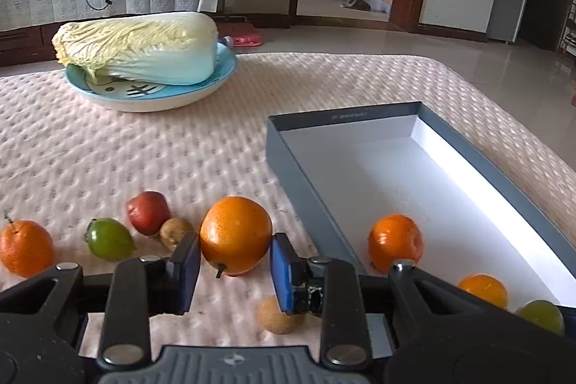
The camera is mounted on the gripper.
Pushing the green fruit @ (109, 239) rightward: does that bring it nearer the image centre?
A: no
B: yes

B

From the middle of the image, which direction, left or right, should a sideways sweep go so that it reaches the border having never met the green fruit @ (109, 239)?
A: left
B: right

B

